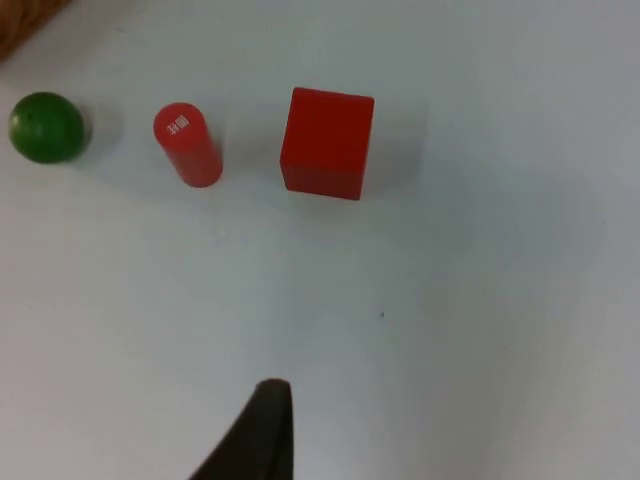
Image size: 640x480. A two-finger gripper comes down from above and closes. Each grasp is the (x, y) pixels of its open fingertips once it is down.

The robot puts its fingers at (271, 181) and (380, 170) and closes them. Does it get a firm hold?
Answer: Yes

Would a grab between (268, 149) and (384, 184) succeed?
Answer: Yes

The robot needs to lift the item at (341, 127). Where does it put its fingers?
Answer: [[273, 144], [385, 160]]

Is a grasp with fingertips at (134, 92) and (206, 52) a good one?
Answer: No

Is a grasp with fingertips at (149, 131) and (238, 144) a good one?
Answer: Yes

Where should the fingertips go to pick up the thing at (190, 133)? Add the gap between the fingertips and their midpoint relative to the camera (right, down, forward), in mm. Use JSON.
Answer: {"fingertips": [[153, 169], [230, 130]], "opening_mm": 51, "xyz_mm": [-76, -65, 366]}

